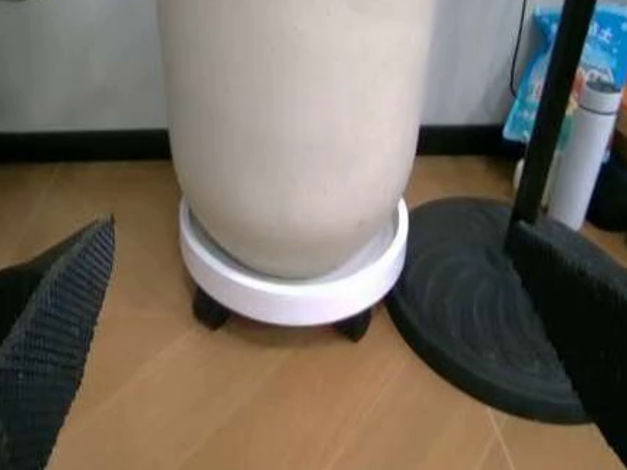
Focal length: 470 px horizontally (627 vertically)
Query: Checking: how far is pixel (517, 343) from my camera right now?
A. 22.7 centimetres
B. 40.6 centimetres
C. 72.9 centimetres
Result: C
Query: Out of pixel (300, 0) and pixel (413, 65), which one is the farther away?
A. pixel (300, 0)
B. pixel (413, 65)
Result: B
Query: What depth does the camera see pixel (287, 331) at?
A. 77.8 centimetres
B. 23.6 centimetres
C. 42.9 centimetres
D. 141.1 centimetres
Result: A
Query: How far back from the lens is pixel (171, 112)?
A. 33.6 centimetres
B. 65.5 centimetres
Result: B
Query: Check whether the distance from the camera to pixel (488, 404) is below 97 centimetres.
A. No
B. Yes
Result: B
